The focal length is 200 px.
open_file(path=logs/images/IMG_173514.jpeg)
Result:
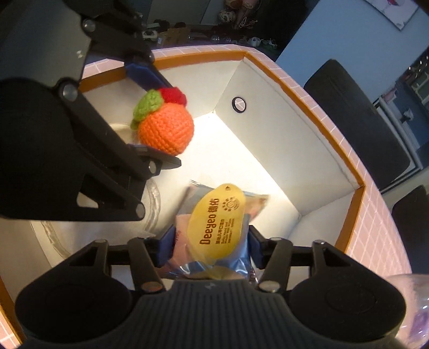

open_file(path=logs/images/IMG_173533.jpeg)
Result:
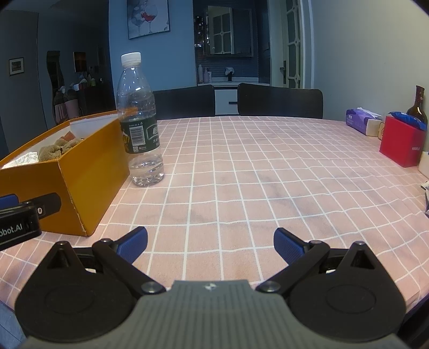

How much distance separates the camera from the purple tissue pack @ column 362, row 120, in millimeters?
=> approximately 581 mm
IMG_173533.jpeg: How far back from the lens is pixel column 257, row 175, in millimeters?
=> approximately 346 mm
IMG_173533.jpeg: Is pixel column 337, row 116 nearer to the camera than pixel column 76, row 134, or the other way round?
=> pixel column 76, row 134
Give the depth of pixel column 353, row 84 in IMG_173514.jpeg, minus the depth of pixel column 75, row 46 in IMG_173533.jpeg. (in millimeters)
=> -1623 mm
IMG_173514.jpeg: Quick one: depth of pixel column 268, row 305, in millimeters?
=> approximately 49 mm
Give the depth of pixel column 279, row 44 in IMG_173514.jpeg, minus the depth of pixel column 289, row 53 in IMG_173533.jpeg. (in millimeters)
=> 1017 mm
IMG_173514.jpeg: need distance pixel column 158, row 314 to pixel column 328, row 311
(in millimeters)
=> approximately 50 mm
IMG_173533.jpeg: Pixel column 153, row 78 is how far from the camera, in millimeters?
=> approximately 1748 mm
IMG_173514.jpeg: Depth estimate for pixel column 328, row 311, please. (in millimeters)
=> approximately 43 mm
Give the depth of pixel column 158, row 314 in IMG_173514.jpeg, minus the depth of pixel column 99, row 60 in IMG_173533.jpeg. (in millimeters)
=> -2794 mm
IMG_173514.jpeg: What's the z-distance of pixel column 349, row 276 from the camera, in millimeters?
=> approximately 53 mm
